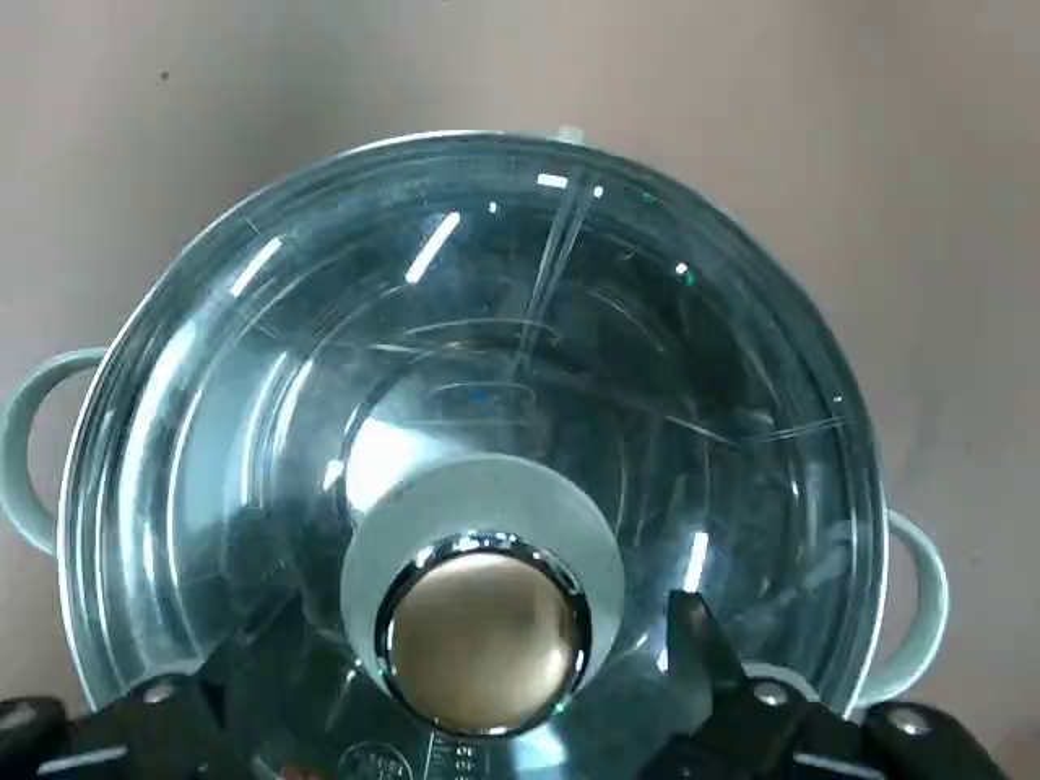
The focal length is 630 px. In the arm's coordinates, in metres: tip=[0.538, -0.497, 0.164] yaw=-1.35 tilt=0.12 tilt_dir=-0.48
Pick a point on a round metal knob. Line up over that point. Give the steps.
Round metal knob: pixel (483, 634)
Spot straight below the gripper: (489, 603)
Offset right in the image ≈ -0.001 m
Offset up in the image ≈ 0.004 m
Image right, in the arm's axes = (cos(yaw), sin(yaw)) = (cos(-1.35), sin(-1.35)) = (0.219, -0.976)
Image up, in the arm's axes = (-sin(yaw), cos(yaw)) = (0.976, 0.219)
Move = offset right × image right + offset up × image up = -0.001 × (0.219, -0.976) + 0.004 × (0.976, 0.219) = (0.004, 0.002) m
New position = tip + move = (0.538, -0.497) + (0.004, 0.002) = (0.542, -0.495) m
Distance to move = √(0.004² + 0.002²) = 0.004 m
Lined up before the move (within 0.02 m)? 0.004 < 0.02, so yes
